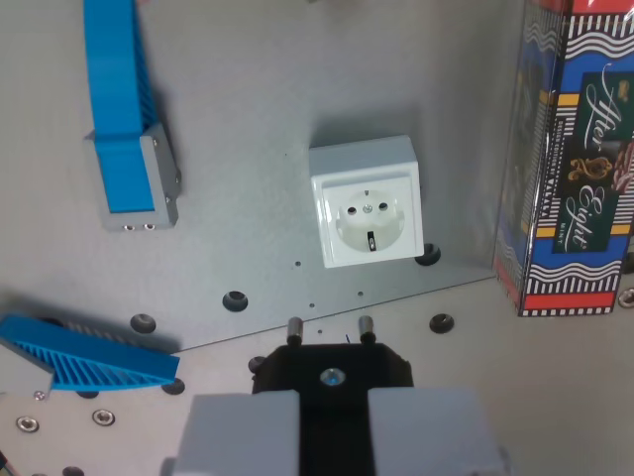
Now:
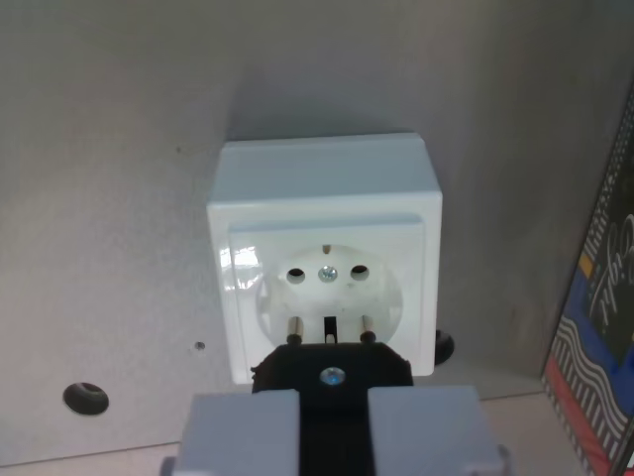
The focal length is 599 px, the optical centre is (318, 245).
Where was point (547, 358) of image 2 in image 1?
[494, 255]
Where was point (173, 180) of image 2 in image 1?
[283, 171]
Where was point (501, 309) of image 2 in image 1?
[464, 228]
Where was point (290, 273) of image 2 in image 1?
[349, 210]
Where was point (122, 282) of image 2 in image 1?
[256, 229]
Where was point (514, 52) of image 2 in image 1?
[450, 90]
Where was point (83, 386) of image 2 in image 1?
[234, 293]
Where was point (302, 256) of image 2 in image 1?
[355, 198]
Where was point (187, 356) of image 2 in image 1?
[292, 270]
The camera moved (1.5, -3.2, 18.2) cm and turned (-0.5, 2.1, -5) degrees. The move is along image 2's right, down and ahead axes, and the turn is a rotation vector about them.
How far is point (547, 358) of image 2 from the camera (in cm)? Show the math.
Same point in image 1: (494, 255)
Lens distortion: small
Without the rotation = (494, 255) rotated by (0.5, -2.1, 5) degrees = (469, 264)
Parallax in y = 264 - 358 = -94 px
Pixels from centre = 264 - 245 = 19 px
Depth = (focal length * move down - pixels from centre * move ahead) / parallax = (599 * (-3.2) - 19 * 18.2) / (-94) = (-1916.8 - 345.8) / (-94) = -2262.6 / (-94) = 24.1 cm
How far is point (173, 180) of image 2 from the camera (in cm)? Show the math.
Same point in image 1: (283, 171)
Lens distortion: small
Without the rotation = (283, 171) rotated by (0.5, -2.1, 5) degrees = (268, 162)
Parallax in x = 268 - 173 = 95 px
Pixels from centre = 268 - 318 = -50 px
Depth = (focal length * move right - pixels from centre * move ahead) / parallax = (599 * 1.5 - (-50) * 18.2) / 95 = (898.5 - (-910)) / 95 = 1808.5 / 95 = 19.0 cm
